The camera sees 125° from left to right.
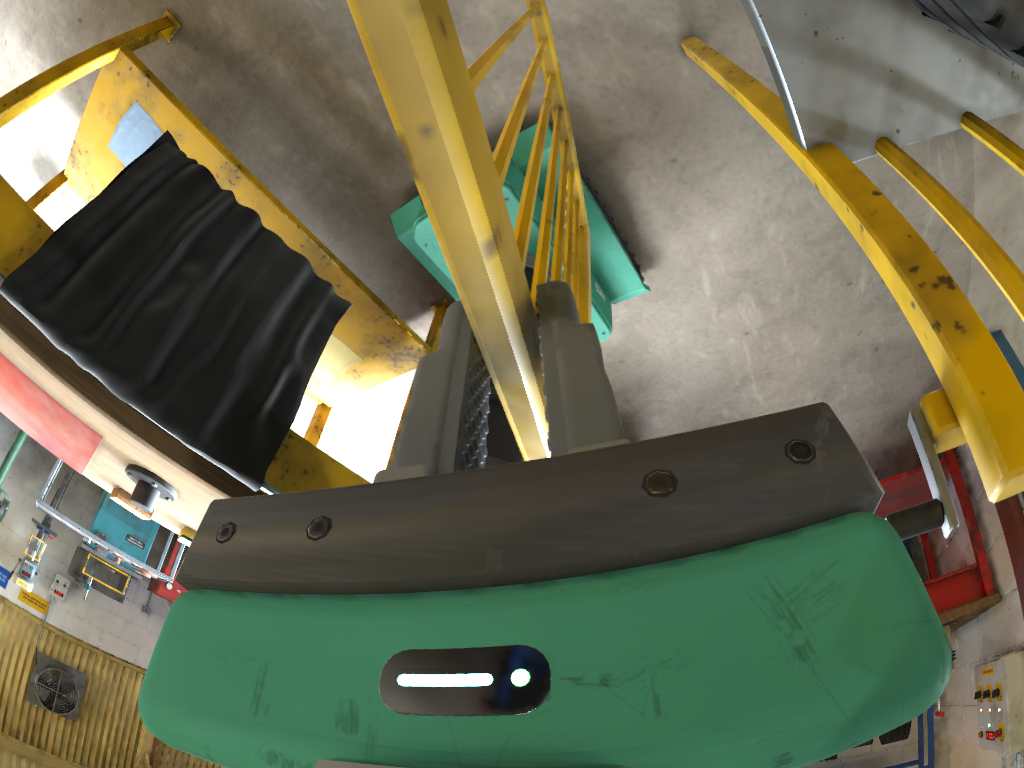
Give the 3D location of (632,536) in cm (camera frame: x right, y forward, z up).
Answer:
(1.5, 5.4, -1.8)

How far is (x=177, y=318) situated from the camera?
0.581m

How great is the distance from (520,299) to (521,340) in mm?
11

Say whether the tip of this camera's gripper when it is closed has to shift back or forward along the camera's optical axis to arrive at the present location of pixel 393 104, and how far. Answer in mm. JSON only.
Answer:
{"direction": "back", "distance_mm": 75}

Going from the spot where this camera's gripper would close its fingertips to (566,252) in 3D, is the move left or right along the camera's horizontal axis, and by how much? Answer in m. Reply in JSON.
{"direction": "right", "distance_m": 0.035}

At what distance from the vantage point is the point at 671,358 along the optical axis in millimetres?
1505

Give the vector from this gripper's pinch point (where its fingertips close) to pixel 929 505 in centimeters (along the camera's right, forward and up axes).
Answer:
(23.8, 3.6, -9.1)

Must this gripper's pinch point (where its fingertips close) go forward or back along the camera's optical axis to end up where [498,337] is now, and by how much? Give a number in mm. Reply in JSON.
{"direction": "back", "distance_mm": 29}

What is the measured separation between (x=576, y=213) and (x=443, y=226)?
0.318 meters

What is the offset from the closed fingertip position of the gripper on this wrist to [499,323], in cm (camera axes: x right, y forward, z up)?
(-0.4, -3.3, -0.6)

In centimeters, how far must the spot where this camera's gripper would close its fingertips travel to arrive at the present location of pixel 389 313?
111.6

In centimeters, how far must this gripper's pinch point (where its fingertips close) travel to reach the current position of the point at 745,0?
37.5

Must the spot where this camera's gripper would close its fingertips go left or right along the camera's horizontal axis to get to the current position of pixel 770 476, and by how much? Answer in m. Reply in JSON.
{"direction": "right", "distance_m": 0.033}

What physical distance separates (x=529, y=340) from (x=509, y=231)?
0.104 ft

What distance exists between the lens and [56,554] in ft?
9.658

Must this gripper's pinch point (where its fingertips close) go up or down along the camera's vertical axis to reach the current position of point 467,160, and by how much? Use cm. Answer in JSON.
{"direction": "up", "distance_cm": 2.3}

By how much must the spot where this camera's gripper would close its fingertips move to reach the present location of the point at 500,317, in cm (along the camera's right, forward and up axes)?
(-0.3, -3.5, -0.5)

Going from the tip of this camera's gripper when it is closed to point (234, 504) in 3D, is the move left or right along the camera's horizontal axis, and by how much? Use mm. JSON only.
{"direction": "left", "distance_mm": 51}

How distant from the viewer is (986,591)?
1.035 meters

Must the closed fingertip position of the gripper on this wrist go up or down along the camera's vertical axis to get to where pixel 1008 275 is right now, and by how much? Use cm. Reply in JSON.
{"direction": "up", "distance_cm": 5.1}
